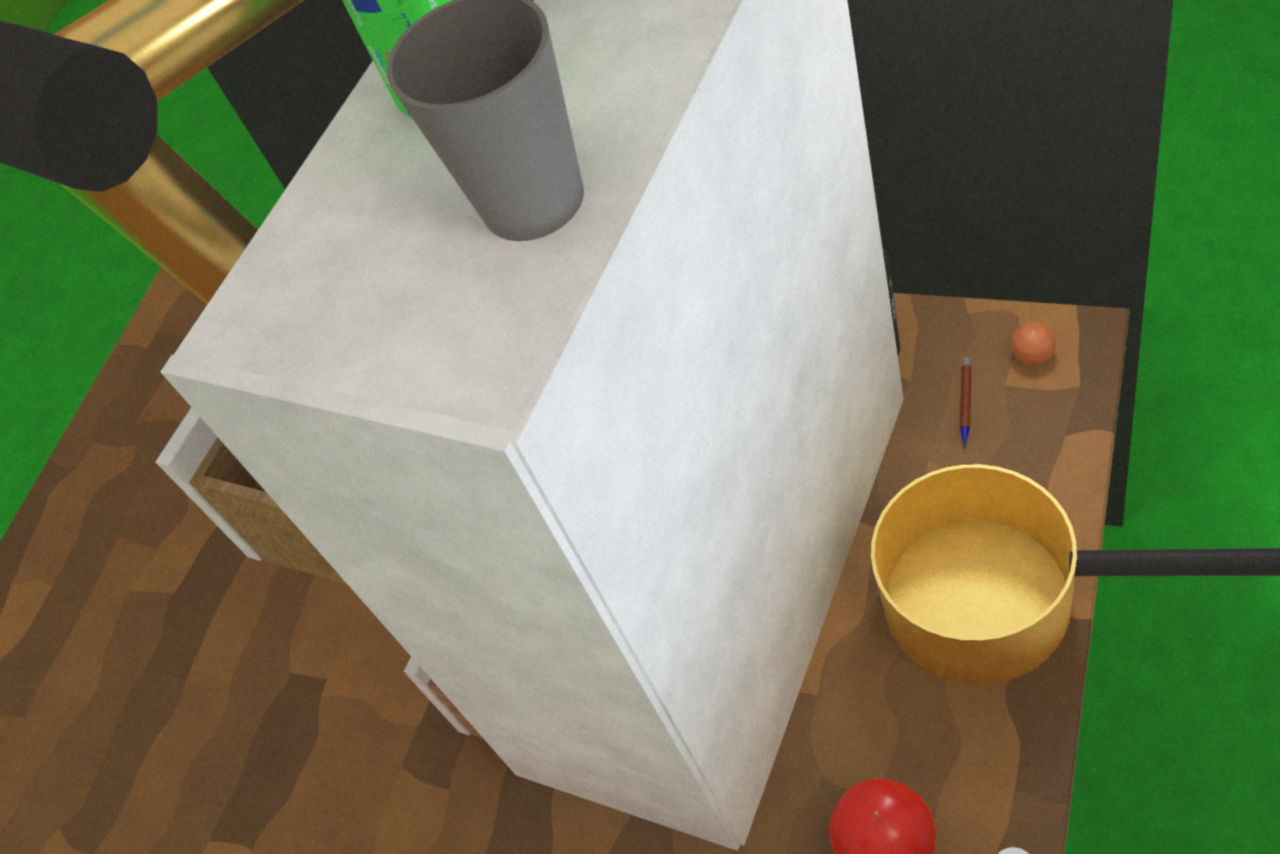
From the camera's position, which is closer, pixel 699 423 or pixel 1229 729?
pixel 699 423

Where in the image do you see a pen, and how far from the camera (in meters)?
(965, 398), 1.335 meters

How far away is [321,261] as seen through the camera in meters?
0.756

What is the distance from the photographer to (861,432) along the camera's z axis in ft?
4.063

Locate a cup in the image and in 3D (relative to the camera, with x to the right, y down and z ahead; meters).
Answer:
(499, 128), at (-0.068, -0.144, 0.650)

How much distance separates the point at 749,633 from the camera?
104.7 centimetres

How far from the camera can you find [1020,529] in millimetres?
1243

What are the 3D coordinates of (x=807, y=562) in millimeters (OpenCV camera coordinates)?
(144, 116, 1158)

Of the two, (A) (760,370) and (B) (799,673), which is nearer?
(A) (760,370)

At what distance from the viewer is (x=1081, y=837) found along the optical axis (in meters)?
1.891

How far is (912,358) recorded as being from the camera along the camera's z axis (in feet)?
4.560

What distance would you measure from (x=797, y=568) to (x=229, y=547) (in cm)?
66.6

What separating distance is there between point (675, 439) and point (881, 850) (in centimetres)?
42.0

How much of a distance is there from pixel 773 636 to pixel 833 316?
26.6cm

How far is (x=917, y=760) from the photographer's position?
115.4 centimetres

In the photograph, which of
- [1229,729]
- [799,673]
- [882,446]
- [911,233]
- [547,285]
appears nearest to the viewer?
[547,285]

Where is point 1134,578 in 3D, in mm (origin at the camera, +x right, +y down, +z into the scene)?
(764, 234, 2086)

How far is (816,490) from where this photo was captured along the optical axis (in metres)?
1.140

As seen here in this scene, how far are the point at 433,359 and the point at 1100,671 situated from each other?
1.594 metres
